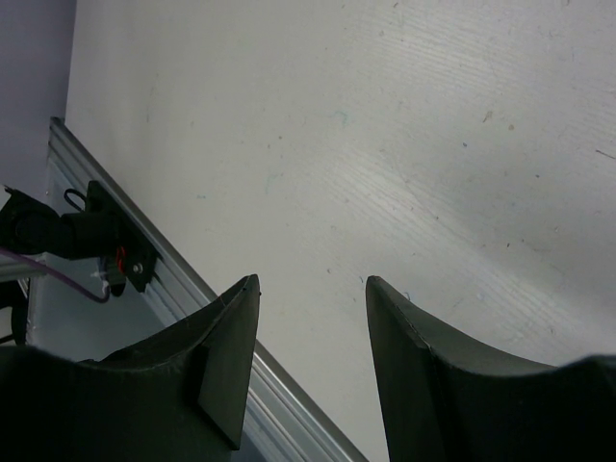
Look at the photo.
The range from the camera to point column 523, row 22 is 8.1 inches.
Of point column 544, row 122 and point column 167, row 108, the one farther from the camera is point column 167, row 108.
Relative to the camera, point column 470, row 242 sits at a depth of 9.3 inches.
